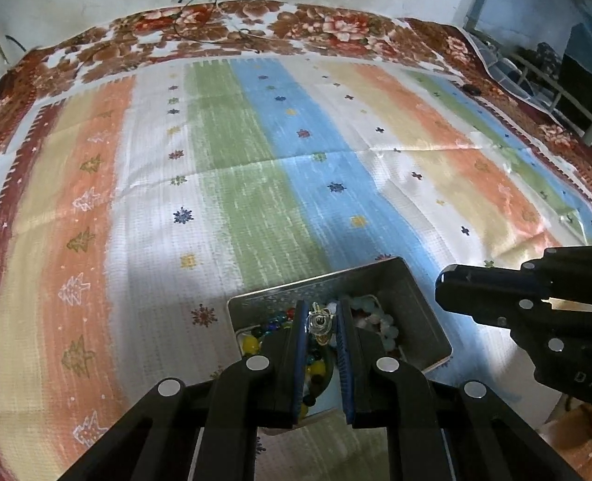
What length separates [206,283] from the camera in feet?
0.84

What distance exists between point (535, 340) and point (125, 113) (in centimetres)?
57.4

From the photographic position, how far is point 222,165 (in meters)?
0.35

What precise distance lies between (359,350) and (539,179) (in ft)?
2.29

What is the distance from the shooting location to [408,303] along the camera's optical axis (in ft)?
0.70

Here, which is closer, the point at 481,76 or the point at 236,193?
the point at 236,193

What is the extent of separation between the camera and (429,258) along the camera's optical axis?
0.30 meters

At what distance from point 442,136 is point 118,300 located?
1.922 ft

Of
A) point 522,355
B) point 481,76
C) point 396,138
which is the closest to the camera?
point 522,355

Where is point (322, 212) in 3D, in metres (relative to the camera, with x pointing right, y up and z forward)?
(0.031, 0.032, 0.326)

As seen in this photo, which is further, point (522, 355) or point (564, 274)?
point (522, 355)

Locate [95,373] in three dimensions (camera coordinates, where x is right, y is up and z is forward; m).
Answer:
(-0.174, -0.112, 0.180)

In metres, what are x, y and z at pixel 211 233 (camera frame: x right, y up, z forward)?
(-0.088, 0.007, 0.290)

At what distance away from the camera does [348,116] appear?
0.46 meters

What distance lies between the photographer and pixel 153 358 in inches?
7.91

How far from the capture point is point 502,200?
15.70 inches

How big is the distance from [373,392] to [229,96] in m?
0.51

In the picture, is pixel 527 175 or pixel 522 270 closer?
pixel 522 270

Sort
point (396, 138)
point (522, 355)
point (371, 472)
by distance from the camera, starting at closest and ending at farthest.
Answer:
point (371, 472)
point (522, 355)
point (396, 138)

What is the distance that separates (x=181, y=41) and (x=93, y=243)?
694 millimetres

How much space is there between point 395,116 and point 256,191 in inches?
13.58

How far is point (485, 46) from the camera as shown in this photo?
910 millimetres

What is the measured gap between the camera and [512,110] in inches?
28.79
